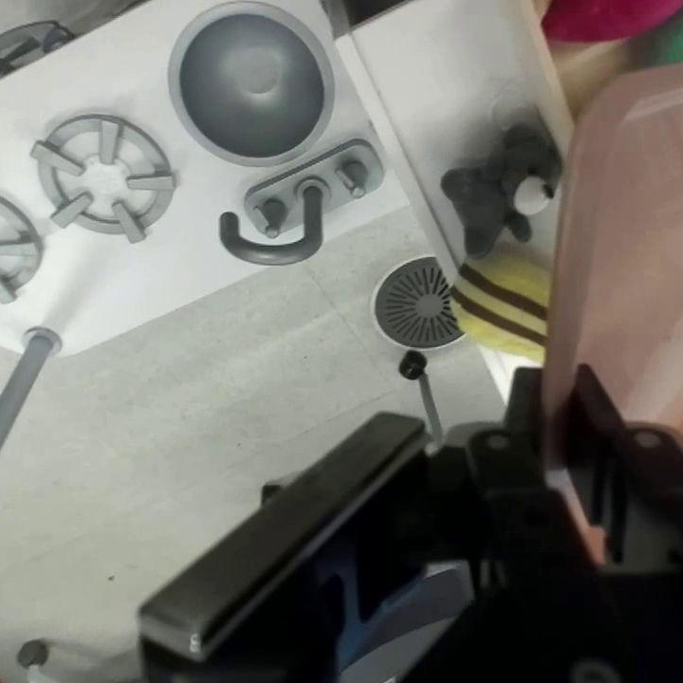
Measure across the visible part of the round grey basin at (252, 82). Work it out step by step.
Real size ≈ 15.9 cm
Edges: (170, 83), (332, 83)
Apparent size = 332 - 170 = 162 px
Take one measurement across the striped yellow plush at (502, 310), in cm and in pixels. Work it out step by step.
Real size ≈ 5.2 cm
Edges: (491, 347), (519, 255)
Apparent size = sqrt((519 - 491)^2 + (347 - 255)^2) = 96 px
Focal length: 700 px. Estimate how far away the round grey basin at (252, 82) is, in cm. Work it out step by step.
Depth = focal length * real size / apparent size = 700 * 15.9 / 162 = 68.7 cm
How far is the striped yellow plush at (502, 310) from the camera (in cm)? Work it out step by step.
Depth = focal length * real size / apparent size = 700 * 5.2 / 96 = 37.9 cm
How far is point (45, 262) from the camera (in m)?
0.78
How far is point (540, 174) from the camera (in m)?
0.35
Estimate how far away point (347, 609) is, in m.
0.10
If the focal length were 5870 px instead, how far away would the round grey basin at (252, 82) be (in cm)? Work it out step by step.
Depth = focal length * real size / apparent size = 5870 * 15.9 / 162 = 576.1 cm
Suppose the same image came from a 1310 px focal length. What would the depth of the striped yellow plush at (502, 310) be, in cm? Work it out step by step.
Depth = focal length * real size / apparent size = 1310 * 5.2 / 96 = 71.0 cm
